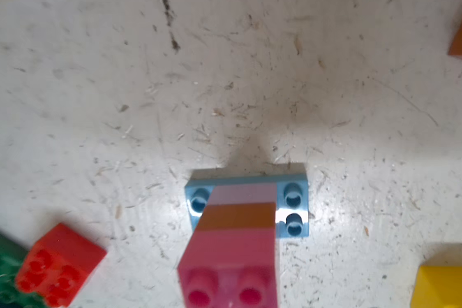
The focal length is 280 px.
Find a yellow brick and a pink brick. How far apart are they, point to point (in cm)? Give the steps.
Yellow brick: pixel (455, 303), depth ≈ 14.1 cm
Pink brick: pixel (228, 262), depth ≈ 8.7 cm
Offset in the image plane ≈ 11.5 cm
Depth offset = 14.1 − 8.7 = 5.4 cm
Straight-line distance = √(offset in the image plane² + depth offset²) = √(11.5² + 5.4²) = 12.7 cm
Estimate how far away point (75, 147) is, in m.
0.146
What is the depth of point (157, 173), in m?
0.151
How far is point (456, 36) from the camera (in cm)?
12.2
